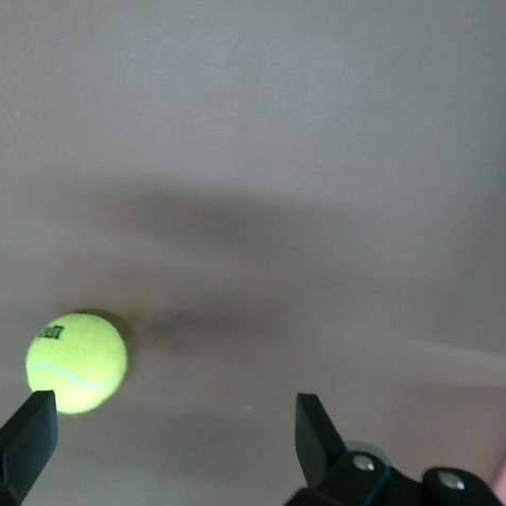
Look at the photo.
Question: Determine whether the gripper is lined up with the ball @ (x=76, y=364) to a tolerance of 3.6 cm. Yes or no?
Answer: no

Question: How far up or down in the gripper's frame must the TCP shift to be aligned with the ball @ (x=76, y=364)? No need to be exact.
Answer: down 0.02 m

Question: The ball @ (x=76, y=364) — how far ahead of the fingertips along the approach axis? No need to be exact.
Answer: 0.10 m

